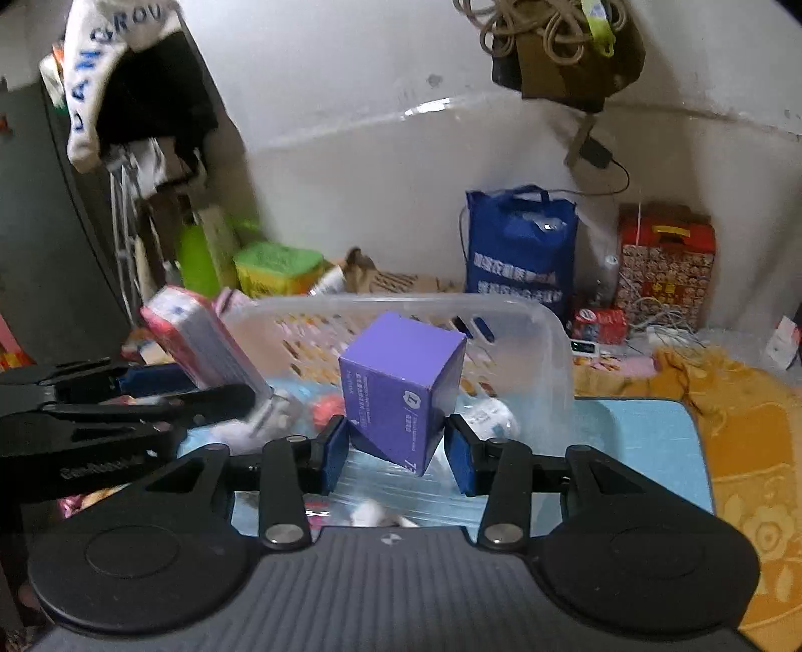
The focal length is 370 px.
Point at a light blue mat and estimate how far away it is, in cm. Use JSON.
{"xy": [637, 440], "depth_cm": 26.1}
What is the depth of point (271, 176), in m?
1.004
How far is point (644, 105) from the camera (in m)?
0.562
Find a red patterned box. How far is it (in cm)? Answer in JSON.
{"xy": [664, 262], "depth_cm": 71.2}
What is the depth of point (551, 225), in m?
0.719
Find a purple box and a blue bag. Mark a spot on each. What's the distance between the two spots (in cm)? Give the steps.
Purple box: at (402, 385), depth ≈ 11.3 cm
Blue bag: at (519, 245), depth ≈ 73.5 cm
Difference across the image ≈ 32.2 cm
Depth difference = 73.5 - 11.3 = 62.2 cm
Straight-line distance = √(difference across the image² + depth difference²) = √(32.2² + 62.2²) = 70.0 cm
